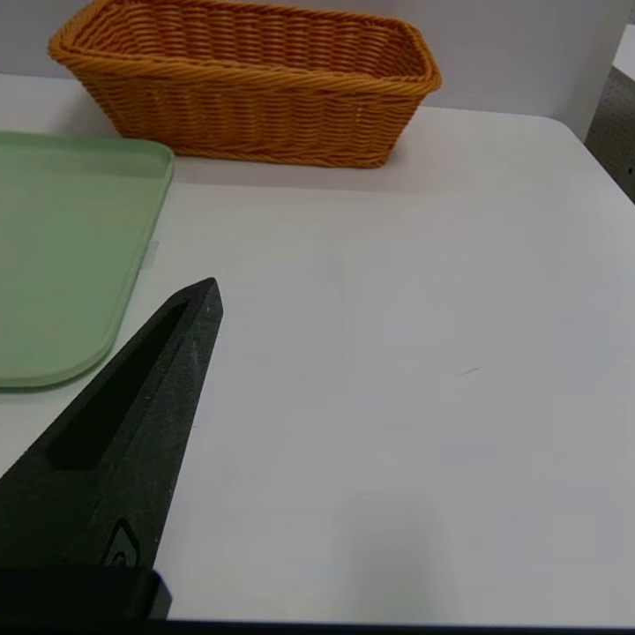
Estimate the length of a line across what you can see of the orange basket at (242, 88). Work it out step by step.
True size ≈ 26.0 cm
Edges: (64, 66), (426, 97)
Size in the image = √((426 − 64)² + (97 − 66)²) = 363 px
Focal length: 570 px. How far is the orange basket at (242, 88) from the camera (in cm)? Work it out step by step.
Depth = focal length × true size ÷ size in the image = 570 × 26.0 ÷ 363 = 40.8 cm
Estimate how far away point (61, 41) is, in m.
0.413
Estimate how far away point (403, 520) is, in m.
0.252
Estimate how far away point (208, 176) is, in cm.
46.2
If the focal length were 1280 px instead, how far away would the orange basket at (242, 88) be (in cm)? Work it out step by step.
Depth = focal length × true size ÷ size in the image = 1280 × 26.0 ÷ 363 = 91.7 cm
